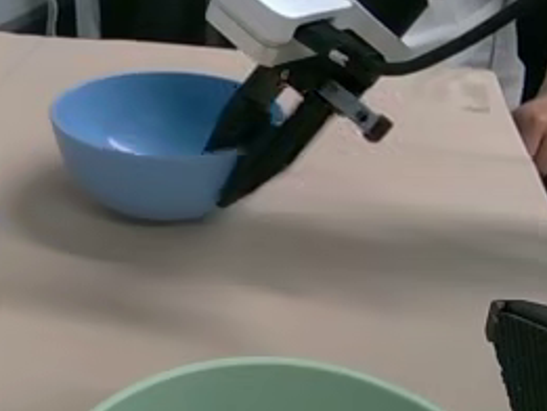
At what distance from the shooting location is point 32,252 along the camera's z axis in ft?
1.358

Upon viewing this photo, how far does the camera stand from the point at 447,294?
0.411 m

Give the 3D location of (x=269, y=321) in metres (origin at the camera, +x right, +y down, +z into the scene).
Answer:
(-0.003, 0.053, 0.378)

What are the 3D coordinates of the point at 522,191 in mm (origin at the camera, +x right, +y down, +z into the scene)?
(147, -7, 527)

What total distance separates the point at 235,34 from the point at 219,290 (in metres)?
0.119

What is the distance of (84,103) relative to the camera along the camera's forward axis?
0.497 meters

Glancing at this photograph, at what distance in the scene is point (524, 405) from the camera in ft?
0.329

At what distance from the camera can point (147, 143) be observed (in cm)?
52.1

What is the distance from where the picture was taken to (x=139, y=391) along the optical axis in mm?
237

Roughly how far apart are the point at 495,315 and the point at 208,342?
0.261 meters

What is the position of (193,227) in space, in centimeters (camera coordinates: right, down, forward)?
(-4.4, 1.2, 44.9)

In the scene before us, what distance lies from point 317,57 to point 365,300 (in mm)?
115

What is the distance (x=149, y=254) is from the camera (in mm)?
419

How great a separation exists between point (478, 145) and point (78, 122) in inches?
11.07

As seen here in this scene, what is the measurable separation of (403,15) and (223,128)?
0.107m

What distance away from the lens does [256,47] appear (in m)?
0.361

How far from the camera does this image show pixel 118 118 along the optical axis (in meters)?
0.515
